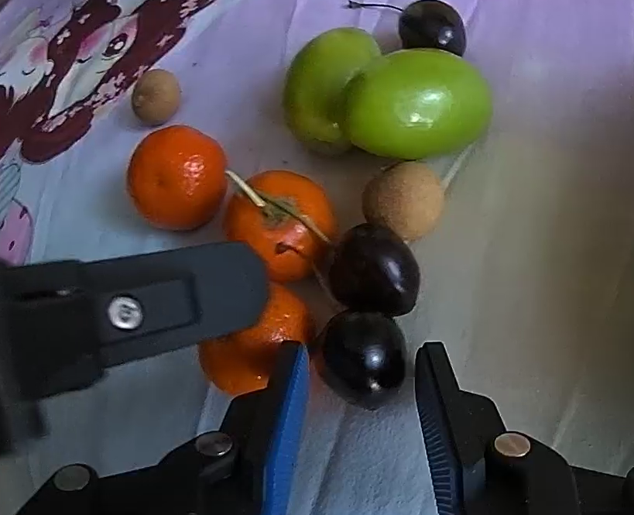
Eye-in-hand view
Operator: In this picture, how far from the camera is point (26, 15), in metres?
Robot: 0.379 metres
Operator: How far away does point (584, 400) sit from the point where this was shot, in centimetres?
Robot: 11.0 centimetres
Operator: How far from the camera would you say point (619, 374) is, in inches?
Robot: 4.3 inches
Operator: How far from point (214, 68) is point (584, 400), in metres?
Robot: 0.214 metres
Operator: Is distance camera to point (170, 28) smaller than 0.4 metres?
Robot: yes
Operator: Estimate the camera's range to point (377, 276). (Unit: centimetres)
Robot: 13.1 centimetres
